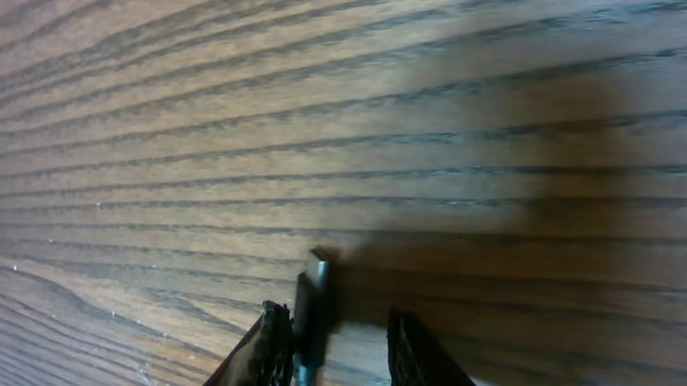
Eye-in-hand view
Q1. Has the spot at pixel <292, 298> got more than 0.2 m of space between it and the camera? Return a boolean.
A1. false

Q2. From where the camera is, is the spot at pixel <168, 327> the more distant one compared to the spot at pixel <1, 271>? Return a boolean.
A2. false

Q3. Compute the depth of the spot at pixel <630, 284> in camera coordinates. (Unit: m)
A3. about 0.077 m

